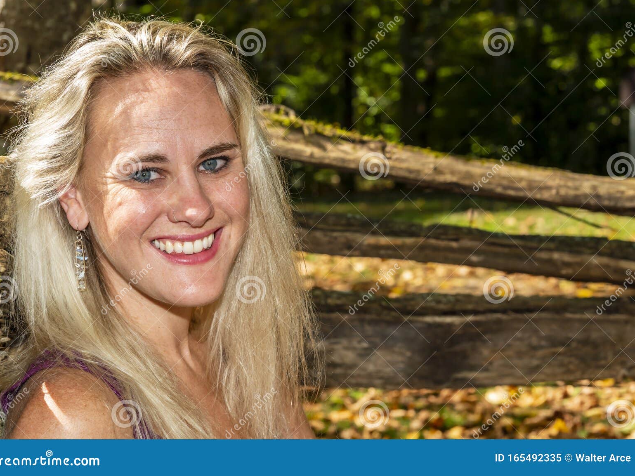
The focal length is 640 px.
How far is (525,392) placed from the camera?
4.99 meters

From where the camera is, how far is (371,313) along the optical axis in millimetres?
3231

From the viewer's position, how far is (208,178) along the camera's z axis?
1910 mm

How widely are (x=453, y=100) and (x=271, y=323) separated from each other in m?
13.9

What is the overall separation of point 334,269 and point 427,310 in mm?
4903

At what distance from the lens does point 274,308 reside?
2427mm

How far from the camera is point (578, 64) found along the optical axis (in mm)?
13047

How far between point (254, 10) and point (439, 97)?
6994 mm

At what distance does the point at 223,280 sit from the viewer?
77.8 inches

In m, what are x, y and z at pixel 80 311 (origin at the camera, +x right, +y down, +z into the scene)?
(-0.71, 0.22, 1.91)

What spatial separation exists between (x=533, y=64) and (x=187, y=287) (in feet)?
40.8

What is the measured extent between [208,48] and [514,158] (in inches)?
453

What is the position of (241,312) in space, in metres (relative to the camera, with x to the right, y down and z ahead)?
(-0.28, 0.28, 2.40)

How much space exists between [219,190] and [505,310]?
1963 mm

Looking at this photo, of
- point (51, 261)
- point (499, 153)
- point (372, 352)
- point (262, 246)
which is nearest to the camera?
point (51, 261)

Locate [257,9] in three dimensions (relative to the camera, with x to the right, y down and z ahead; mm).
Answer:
(-967, -3689, 10289)

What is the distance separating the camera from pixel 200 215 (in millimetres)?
1838

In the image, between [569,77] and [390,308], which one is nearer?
[390,308]

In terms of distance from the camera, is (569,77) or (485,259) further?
(569,77)

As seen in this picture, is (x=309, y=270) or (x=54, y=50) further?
(x=309, y=270)

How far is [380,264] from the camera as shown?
8.20 m

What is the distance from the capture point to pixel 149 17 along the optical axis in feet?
7.93

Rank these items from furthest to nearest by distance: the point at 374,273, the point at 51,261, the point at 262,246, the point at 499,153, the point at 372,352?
the point at 499,153 > the point at 374,273 > the point at 372,352 > the point at 262,246 > the point at 51,261
